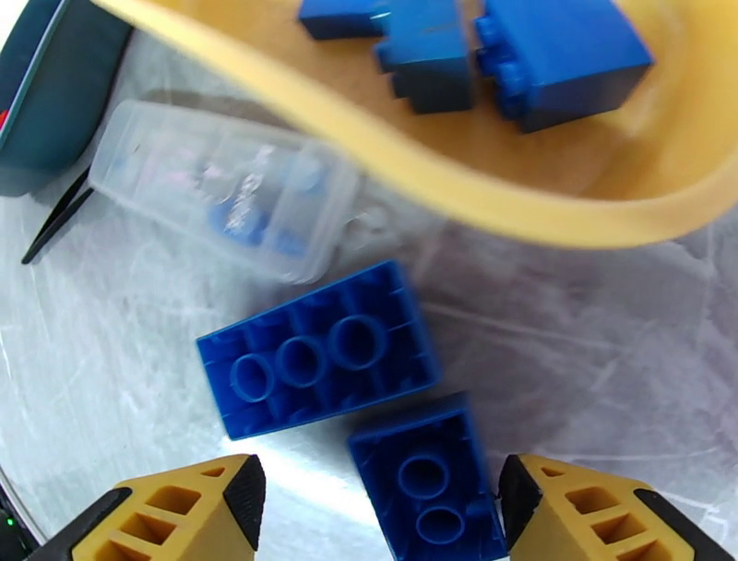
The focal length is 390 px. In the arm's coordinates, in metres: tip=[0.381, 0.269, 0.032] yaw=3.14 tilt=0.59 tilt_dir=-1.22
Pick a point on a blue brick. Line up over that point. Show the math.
Blue brick: at (419, 460)
Where the gripper would land: (387, 476)
Error right in the image ≈ 0.008 m
Error up in the image ≈ 0.004 m
Image right, in the arm's axes = (cos(yaw), sin(yaw)) = (cos(3.14), sin(3.14)) = (-1.000, 0.002)
Image up, in the arm's axes = (-sin(yaw), cos(yaw)) = (-0.002, -1.000)
Move = error right * image right + error up * image up = 0.008 * (-1.000, 0.002) + 0.004 * (-0.002, -1.000) = (-0.008, -0.004) m
Target = tip + move = (0.381, 0.269) + (-0.008, -0.004) = (0.373, 0.265) m
Distance to move = sqrt((-0.008)^2 + (-0.004)^2) = 0.009 m
Lined up to begin with (within 0.02 m)? 0.009 < 0.02, so yes
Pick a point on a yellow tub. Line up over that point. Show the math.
Yellow tub: at (639, 173)
Where the gripper would land: (387, 476)
Error right in the image ≈ 0.074 m
Error up in the image ≈ 0.079 m
Image right, in the arm's axes = (cos(yaw), sin(yaw)) = (cos(3.14), sin(3.14)) = (-1.000, 0.002)
Image up, in the arm's axes = (-sin(yaw), cos(yaw)) = (-0.002, -1.000)
Move = error right * image right + error up * image up = 0.074 * (-1.000, 0.002) + 0.079 * (-0.002, -1.000) = (-0.074, -0.079) m
Target = tip + move = (0.381, 0.269) + (-0.074, -0.079) = (0.307, 0.190) m
Distance to move = sqrt((-0.074)^2 + (-0.079)^2) = 0.108 m
Lined up to begin with (within 0.02 m)? 0.108 >= 0.02, so no
